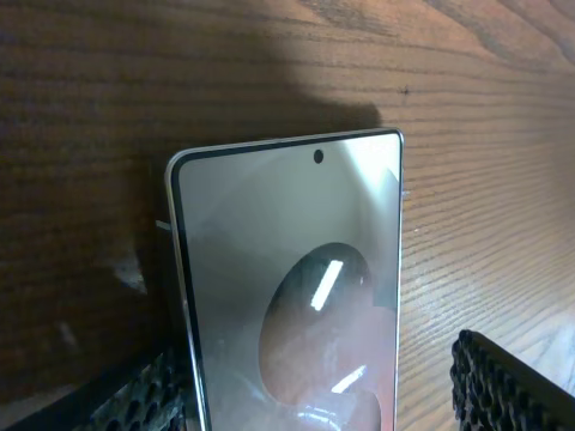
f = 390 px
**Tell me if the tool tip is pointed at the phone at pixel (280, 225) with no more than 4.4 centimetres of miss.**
Yes.

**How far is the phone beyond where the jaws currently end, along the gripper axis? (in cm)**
Roughly 0.9 centimetres ahead of the tips.

